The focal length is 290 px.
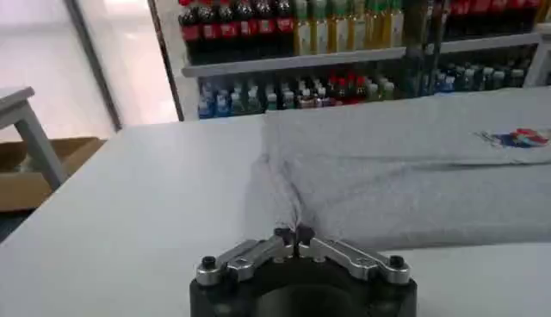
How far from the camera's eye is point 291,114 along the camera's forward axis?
44.2 cm

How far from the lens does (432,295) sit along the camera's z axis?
175mm

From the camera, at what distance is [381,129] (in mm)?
368

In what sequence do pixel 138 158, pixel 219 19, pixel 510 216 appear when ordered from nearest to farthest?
pixel 510 216 < pixel 138 158 < pixel 219 19

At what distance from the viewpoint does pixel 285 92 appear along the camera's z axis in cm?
123.9

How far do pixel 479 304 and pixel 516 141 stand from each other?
0.237 meters

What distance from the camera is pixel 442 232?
206mm

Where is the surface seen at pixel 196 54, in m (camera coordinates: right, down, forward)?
(-0.317, -0.428, 1.128)

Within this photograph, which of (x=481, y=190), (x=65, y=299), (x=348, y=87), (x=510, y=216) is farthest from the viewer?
(x=348, y=87)

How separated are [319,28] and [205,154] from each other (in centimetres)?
92.3

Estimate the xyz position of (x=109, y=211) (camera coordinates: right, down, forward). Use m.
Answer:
(-0.160, 0.047, 0.271)

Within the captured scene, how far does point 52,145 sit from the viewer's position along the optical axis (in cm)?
180.4

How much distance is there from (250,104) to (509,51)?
4.022 feet

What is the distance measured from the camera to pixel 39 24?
157.0 centimetres

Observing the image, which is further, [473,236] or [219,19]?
[219,19]

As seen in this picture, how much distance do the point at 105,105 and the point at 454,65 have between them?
195.9 cm

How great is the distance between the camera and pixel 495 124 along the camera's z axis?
35.7cm

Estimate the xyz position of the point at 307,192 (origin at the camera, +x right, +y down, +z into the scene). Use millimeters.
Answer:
(29, 28, 260)

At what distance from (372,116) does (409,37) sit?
88.7 centimetres

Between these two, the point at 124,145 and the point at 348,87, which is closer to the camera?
the point at 124,145

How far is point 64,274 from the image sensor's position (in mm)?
210

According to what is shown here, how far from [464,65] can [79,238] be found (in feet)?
5.110

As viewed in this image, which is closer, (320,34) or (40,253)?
(40,253)
